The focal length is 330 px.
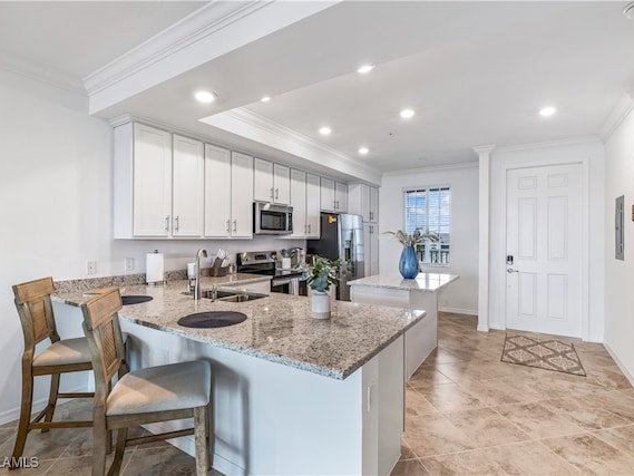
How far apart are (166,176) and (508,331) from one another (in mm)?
4749

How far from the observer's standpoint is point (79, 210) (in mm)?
2758

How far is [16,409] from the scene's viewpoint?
7.96ft

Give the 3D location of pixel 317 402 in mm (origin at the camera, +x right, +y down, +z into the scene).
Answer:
(0, 740, 1475)

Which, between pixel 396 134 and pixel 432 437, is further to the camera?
pixel 396 134

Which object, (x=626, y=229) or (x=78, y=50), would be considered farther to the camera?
(x=626, y=229)

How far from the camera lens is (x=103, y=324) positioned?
4.82 ft

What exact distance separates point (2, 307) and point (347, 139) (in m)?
3.68

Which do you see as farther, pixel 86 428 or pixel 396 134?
pixel 396 134

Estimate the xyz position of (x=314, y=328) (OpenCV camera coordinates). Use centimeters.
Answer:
(-1, 44, 159)

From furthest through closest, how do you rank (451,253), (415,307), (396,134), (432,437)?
(451,253)
(396,134)
(415,307)
(432,437)

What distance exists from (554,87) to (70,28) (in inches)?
141

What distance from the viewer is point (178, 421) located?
2110mm

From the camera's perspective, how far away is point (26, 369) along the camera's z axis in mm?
1941

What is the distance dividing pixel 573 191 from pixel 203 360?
486 centimetres

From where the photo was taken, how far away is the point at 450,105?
3114 mm

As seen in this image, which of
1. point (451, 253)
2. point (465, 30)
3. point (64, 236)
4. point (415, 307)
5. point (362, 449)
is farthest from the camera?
point (451, 253)

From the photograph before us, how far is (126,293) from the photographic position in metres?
2.65

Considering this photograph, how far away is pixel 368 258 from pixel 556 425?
3.81 metres

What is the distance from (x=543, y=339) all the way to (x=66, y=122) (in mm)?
5647

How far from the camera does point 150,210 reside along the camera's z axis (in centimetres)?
294

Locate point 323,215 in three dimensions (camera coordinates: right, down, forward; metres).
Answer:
(0.10, -0.35, 5.13)

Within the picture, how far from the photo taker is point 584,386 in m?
2.89
